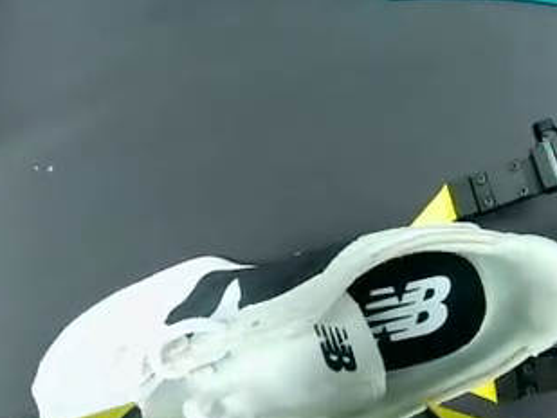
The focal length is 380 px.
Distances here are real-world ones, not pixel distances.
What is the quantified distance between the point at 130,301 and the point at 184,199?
0.259 feet

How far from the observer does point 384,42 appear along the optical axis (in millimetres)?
264

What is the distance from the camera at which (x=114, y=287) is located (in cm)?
23.2

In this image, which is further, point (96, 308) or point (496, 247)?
point (96, 308)

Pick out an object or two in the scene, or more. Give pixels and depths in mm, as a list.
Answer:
- sneaker [305, 350]: 145 mm

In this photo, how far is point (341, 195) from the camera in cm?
23.9

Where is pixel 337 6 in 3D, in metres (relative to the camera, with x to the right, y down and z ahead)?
(0.046, -0.166, 0.273)

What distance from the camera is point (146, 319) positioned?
0.17m

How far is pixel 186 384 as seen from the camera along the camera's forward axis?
0.458 ft

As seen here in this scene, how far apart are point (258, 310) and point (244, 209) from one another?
0.348 ft

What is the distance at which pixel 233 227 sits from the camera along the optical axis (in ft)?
0.78

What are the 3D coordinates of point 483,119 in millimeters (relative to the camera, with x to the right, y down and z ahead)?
(151, -72, 249)

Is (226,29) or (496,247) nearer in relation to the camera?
(496,247)

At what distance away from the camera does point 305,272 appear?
0.505 ft

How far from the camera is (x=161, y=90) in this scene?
0.26 m

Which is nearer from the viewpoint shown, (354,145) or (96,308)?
(96,308)

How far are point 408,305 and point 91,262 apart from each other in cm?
20.4

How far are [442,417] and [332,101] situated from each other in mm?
213
